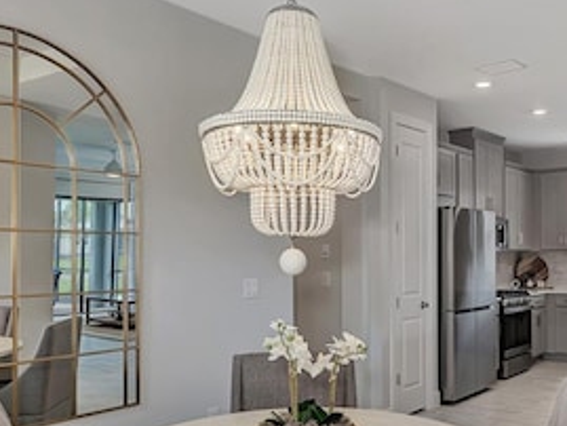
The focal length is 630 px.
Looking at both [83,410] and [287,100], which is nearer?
[287,100]

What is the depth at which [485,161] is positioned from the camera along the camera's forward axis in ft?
20.5

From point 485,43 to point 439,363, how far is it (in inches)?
106

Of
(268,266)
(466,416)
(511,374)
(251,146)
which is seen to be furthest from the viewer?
(511,374)

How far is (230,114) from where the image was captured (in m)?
1.82

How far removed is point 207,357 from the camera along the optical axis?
3427 millimetres

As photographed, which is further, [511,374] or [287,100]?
[511,374]

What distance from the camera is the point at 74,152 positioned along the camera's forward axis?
3.05 meters

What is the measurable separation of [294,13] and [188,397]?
2126 millimetres

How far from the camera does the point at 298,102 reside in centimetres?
182

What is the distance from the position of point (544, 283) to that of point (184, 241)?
5.46 metres

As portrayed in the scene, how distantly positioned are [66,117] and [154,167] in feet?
1.50

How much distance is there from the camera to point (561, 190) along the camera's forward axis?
716 cm

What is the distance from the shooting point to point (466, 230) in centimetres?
523

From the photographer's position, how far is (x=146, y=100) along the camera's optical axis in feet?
10.8

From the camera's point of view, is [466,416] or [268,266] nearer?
[268,266]

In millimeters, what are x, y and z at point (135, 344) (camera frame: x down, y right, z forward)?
(641, -682, 3141)

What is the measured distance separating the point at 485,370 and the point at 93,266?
12.4 feet

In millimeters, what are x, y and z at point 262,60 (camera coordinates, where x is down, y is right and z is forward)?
(-453, -48, 1957)

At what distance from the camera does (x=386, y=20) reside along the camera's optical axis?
345 cm

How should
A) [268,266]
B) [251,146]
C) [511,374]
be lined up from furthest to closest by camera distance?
[511,374], [268,266], [251,146]

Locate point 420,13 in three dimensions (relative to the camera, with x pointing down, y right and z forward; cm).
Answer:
(-105, 74, 332)

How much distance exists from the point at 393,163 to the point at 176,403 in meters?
2.32
